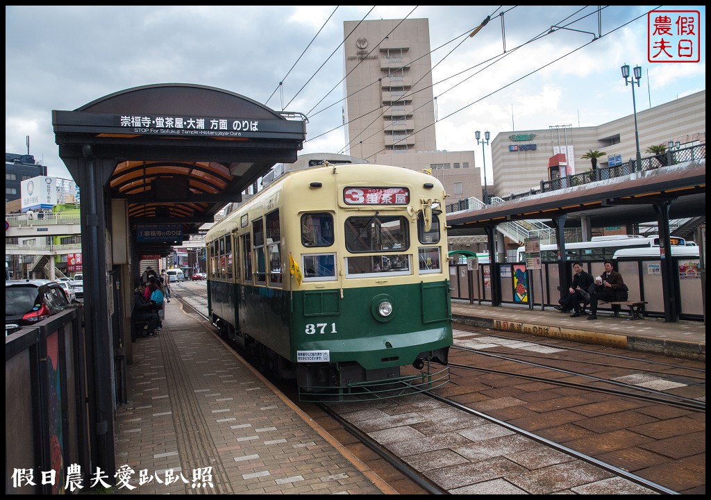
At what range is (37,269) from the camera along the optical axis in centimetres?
5316

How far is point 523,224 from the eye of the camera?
38438mm

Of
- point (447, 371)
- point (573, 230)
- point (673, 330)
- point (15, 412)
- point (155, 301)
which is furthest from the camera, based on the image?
point (573, 230)

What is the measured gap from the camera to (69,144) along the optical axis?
5.33 m

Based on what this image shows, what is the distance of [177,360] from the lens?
11.3 metres

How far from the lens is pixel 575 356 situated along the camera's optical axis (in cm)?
1012

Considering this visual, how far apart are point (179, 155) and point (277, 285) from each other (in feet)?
7.59

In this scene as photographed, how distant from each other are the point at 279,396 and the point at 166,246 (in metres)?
16.0

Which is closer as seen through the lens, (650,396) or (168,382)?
(650,396)

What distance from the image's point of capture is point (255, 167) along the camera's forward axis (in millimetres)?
7715

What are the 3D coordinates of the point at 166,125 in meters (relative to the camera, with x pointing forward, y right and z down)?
(5.68, -1.88, -1.24)

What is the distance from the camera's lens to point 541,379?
8.27 metres

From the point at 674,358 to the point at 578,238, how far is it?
112 ft

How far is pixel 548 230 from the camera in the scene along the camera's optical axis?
1451 inches

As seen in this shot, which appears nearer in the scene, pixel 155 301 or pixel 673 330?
pixel 673 330

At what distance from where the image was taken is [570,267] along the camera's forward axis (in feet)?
49.7

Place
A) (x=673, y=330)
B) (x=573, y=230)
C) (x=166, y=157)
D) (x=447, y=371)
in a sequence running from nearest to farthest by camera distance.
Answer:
(x=166, y=157), (x=447, y=371), (x=673, y=330), (x=573, y=230)

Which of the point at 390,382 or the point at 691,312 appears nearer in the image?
the point at 390,382

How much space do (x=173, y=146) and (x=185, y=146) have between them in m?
0.12

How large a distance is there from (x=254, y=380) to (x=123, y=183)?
3.92 meters

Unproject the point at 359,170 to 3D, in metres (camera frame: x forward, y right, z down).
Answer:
(7.34, 0.05, -1.02)

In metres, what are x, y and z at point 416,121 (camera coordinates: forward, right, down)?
(74.69, 7.95, -16.86)

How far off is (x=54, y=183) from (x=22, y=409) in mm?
70376
